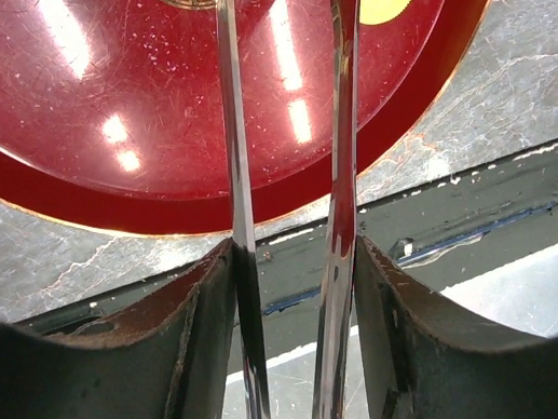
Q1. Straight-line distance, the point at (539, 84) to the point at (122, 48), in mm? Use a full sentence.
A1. Measured in 3D, the distance from the point at (539, 84) to the point at (122, 48) is 269 mm.

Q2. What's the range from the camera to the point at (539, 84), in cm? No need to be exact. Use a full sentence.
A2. Seen from the camera, the point at (539, 84) lies at a depth of 28 cm.

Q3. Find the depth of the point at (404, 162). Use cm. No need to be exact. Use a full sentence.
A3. The estimated depth of the point at (404, 162) from the camera is 29 cm.

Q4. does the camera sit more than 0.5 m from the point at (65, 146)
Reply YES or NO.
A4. NO

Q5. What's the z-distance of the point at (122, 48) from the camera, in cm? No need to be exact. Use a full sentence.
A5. From the lens, the point at (122, 48) is about 20 cm away.

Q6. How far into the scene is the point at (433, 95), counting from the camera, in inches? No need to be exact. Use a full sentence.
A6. From where the picture was taken, the point at (433, 95) is about 9 in away.

